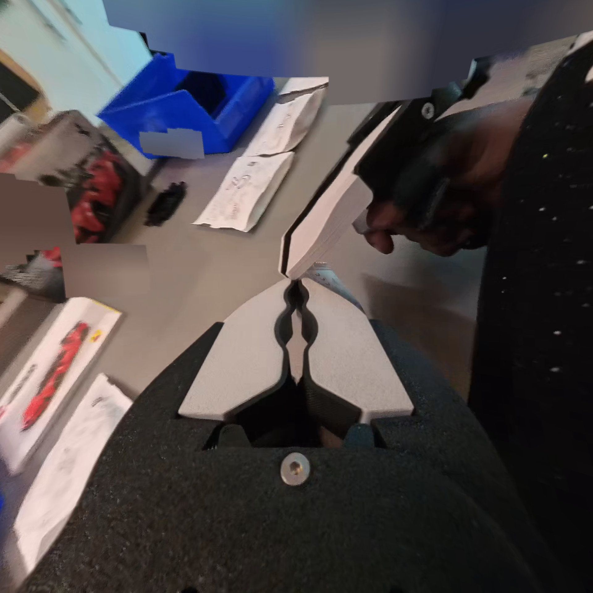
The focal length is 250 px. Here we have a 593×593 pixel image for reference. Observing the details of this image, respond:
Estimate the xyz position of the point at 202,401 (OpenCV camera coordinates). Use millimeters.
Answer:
(-25, 28, 67)

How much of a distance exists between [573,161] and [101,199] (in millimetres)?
549

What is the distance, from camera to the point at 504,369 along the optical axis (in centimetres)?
12.2

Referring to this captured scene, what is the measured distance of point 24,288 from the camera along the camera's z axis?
14.30 inches

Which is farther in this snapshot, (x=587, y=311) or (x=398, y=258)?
(x=398, y=258)

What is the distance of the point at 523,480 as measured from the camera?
11.2cm

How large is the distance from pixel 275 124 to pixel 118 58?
210.86 inches

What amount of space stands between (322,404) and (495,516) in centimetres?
3.9

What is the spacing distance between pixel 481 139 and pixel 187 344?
288 mm

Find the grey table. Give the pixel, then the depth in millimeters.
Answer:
(199, 272), 319 millimeters

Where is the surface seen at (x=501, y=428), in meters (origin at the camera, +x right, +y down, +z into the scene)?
(0.102, 0.066, 0.124)

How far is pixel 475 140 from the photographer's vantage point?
121 millimetres

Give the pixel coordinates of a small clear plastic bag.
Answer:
(337,284)

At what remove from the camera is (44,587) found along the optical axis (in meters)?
0.04

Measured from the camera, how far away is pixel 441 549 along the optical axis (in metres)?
0.04

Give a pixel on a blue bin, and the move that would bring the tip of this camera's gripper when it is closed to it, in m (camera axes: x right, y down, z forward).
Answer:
(192, 106), offset (-0.151, -0.268, 0.217)

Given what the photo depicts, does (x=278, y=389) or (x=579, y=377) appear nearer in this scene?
(x=278, y=389)

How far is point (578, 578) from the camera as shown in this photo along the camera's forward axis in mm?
93

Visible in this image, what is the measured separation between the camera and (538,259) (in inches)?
4.01

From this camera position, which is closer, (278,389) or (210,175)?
(278,389)
